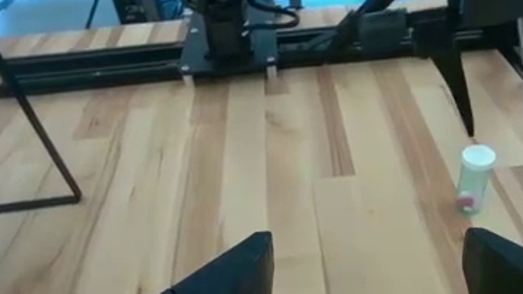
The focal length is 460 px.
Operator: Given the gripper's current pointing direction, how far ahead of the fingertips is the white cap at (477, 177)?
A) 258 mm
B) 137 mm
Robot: A
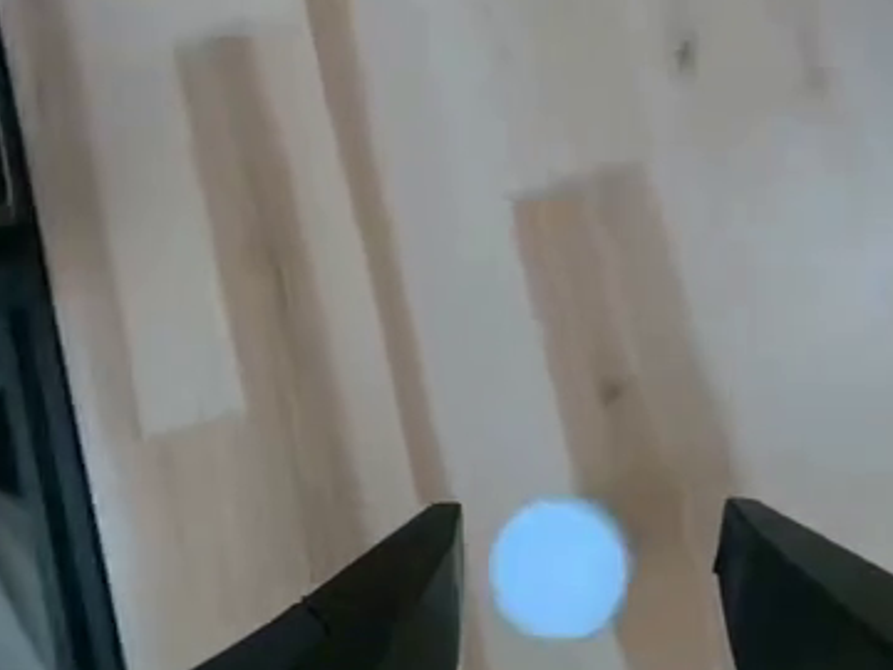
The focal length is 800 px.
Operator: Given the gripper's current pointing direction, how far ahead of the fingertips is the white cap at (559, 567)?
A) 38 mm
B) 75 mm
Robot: A
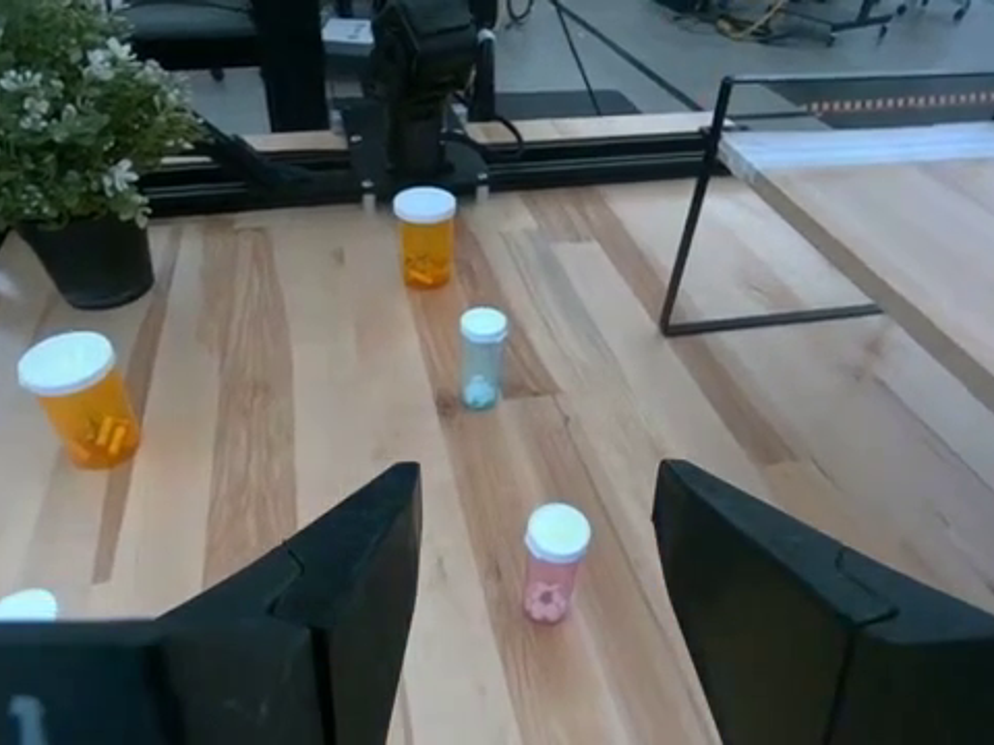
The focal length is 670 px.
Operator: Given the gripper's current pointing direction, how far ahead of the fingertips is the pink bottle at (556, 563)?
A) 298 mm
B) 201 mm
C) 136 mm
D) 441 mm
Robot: C
